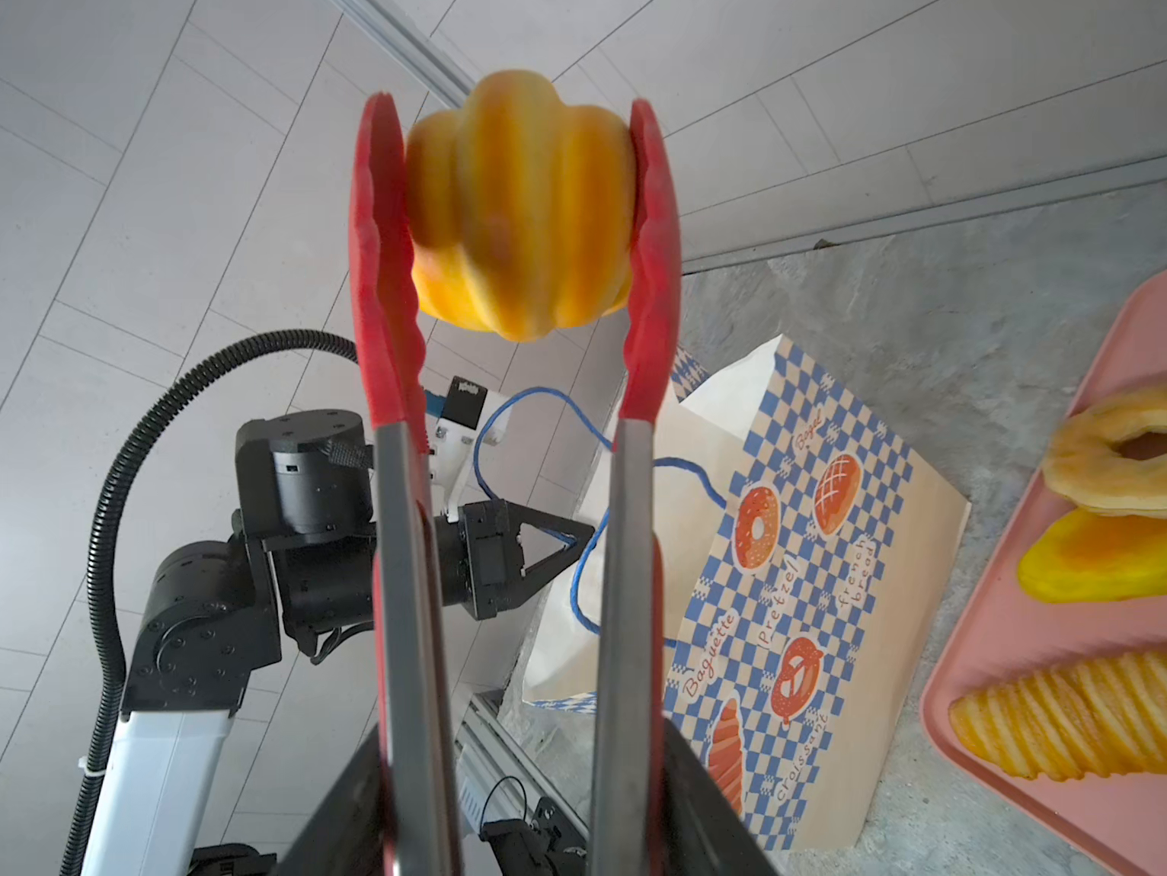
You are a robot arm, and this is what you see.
The real width of the ridged bun is roughly 54 millimetres.
The ridged bun has a depth from the camera of 117 millimetres.
The long baguette sits 305 millimetres from the camera.
The depth at the paper bag is 330 millimetres.
